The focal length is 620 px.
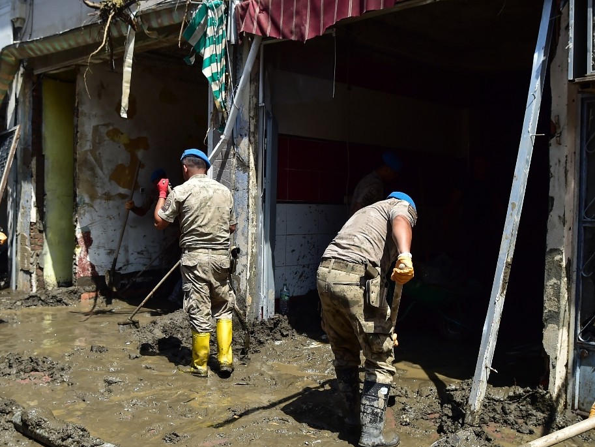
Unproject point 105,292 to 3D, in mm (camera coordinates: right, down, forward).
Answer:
(-2895, 1043, 9331)

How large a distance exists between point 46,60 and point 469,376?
7583 millimetres

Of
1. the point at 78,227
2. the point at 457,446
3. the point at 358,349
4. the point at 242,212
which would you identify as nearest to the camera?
the point at 457,446

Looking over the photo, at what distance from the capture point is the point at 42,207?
9.59 metres

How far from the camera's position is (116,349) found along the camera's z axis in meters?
6.39

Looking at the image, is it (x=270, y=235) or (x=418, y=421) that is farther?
(x=270, y=235)

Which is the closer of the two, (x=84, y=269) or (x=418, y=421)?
(x=418, y=421)

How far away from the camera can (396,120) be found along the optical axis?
28.0ft

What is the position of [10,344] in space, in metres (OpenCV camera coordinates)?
(-3.07, 1.30, 6.63)

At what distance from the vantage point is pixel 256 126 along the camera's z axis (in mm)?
6684

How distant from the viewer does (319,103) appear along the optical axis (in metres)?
7.41

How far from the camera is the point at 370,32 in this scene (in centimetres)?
710

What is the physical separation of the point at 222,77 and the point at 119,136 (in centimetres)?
332

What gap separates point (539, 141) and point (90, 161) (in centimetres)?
625

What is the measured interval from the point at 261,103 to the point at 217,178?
97cm

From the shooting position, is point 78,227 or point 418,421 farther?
point 78,227

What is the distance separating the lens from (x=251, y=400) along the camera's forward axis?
478 centimetres

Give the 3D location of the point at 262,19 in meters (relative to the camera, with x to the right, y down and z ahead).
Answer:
(-0.35, -1.99, 6.16)

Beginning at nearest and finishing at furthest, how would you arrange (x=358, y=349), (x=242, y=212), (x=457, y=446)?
(x=457, y=446) < (x=358, y=349) < (x=242, y=212)

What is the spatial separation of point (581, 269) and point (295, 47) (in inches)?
156

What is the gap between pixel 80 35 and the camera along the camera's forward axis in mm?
8180

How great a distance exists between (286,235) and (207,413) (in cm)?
294

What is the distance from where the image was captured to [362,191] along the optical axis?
6466 mm
